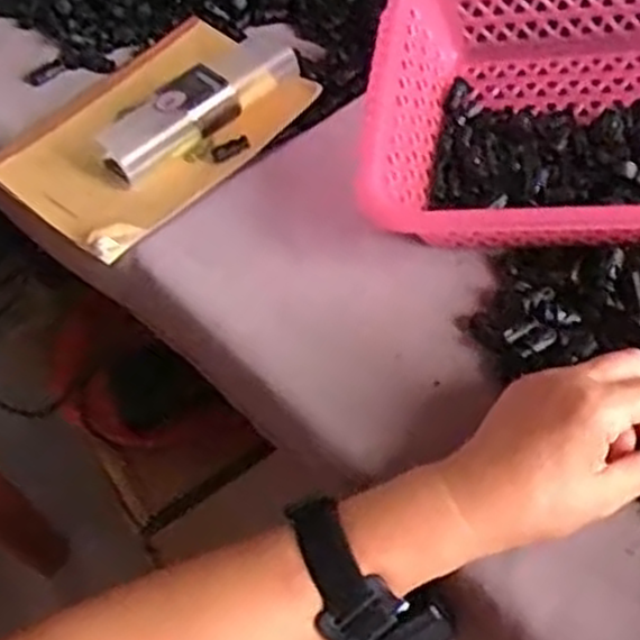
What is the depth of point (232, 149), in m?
0.61
